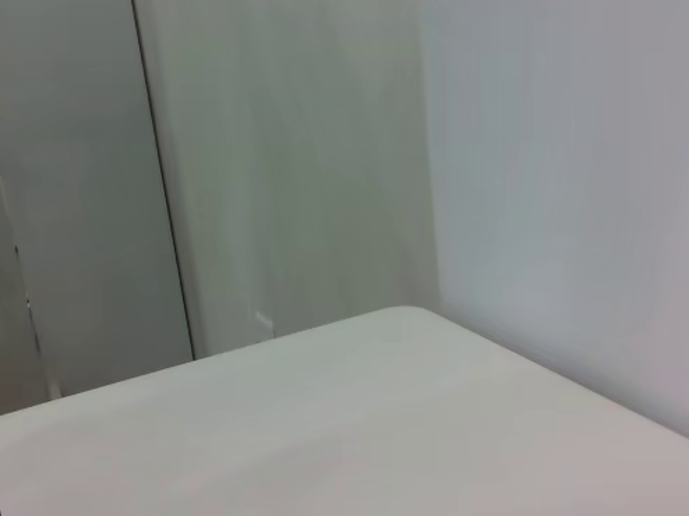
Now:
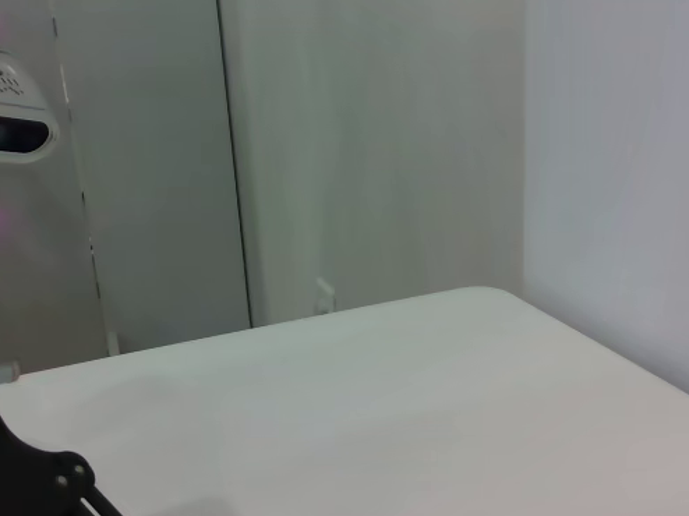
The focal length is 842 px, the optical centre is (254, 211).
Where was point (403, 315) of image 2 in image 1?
[326, 339]
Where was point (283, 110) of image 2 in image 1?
[211, 148]
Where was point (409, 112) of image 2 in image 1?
[328, 142]
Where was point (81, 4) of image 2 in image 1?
[3, 55]
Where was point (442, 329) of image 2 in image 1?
[363, 350]
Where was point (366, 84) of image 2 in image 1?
[286, 118]
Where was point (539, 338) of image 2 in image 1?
[453, 351]
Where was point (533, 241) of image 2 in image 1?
[443, 259]
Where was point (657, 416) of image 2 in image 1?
[562, 416]
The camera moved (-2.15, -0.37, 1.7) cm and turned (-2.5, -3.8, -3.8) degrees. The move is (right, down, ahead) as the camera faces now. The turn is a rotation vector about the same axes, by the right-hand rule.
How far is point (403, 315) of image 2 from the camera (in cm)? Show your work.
Match in image 1: (326, 339)
Lens distortion: small
Corrected for the turn = (326, 339) rotated by (2.5, 3.8, 3.8) degrees = (375, 309)
Shift in x = 375 - 403 = -28 px
Pixels from centre = 375 - 254 = 121 px
Depth = (focal length * move right - pixels from centre * move ahead) / shift = (842 * (-2.15) - 121 * 1.7) / (-28) = (-1810.3 - 205.7) / (-28) = -2016 / (-28) = 72.0 cm
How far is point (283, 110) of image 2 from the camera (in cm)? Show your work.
Match in image 1: (211, 148)
Lens distortion: small
Corrected for the turn = (211, 148) rotated by (2.5, 3.8, 3.8) degrees = (272, 110)
Shift in x = 272 - 283 = -11 px
Pixels from centre = 272 - 254 = 18 px
Depth = (focal length * move right - pixels from centre * move ahead) / shift = (842 * (-2.15) - 18 * 1.7) / (-11) = (-1810.3 - 30.6) / (-11) = -1840.9 / (-11) = 167.4 cm
